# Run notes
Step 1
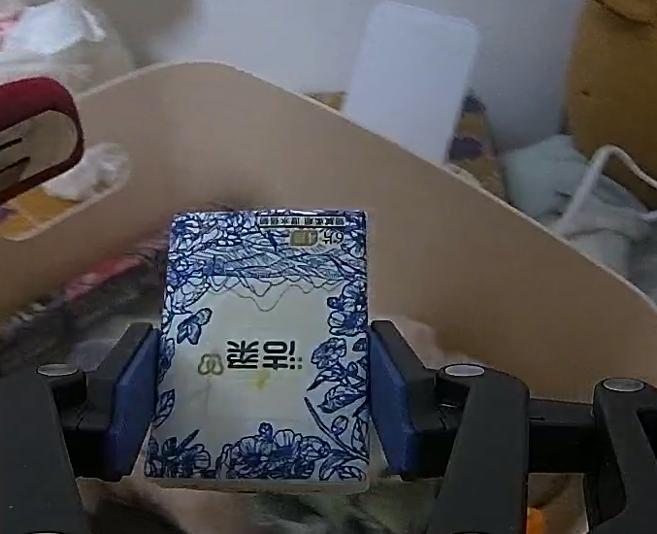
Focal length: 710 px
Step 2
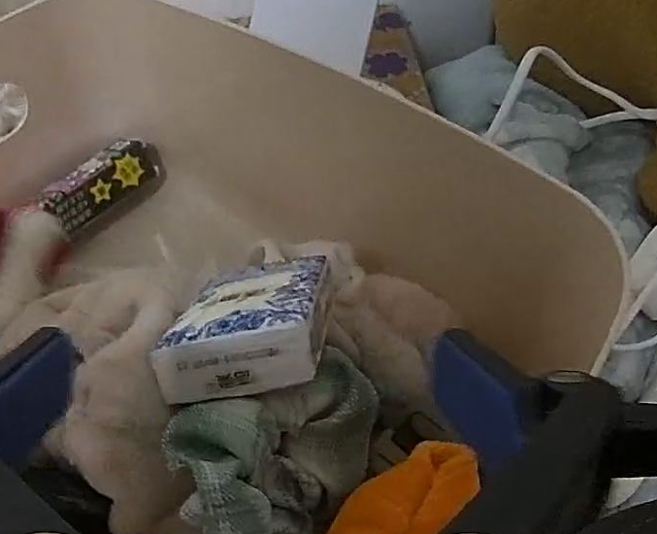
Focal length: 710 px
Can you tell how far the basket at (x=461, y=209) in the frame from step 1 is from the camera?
0.289 metres
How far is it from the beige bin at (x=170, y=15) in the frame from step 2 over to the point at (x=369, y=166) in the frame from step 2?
0.117 metres
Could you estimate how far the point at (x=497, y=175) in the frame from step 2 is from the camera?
0.235 metres
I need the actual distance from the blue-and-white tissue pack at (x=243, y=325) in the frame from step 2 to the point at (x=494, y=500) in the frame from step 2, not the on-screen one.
0.136 metres
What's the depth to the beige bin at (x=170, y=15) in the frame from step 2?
0.306 metres
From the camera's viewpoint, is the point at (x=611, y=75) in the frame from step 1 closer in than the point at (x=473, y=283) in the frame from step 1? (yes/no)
no
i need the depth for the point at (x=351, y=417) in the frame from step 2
0.217 metres
